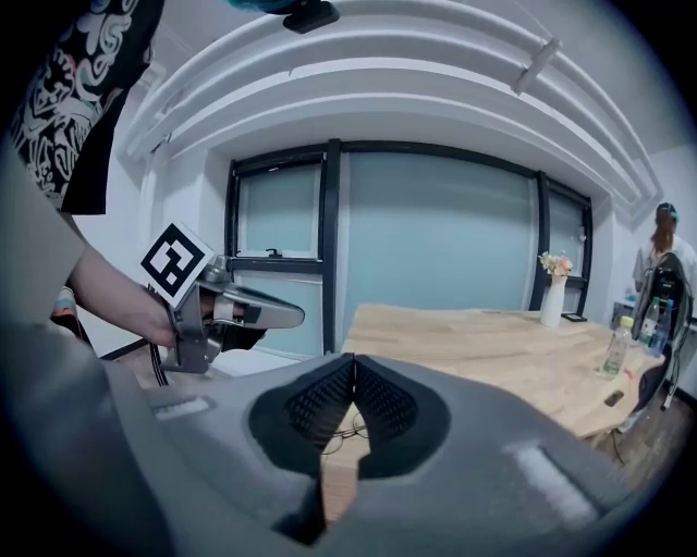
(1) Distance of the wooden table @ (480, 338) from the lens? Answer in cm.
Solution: 46.9 centimetres
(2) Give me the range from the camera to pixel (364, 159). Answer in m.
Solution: 1.078 metres
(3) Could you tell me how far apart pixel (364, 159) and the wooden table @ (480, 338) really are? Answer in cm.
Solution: 129.1 centimetres
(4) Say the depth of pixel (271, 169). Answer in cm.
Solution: 112.2 centimetres
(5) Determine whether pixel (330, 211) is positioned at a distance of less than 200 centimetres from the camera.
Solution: yes
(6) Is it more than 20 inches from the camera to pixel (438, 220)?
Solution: yes
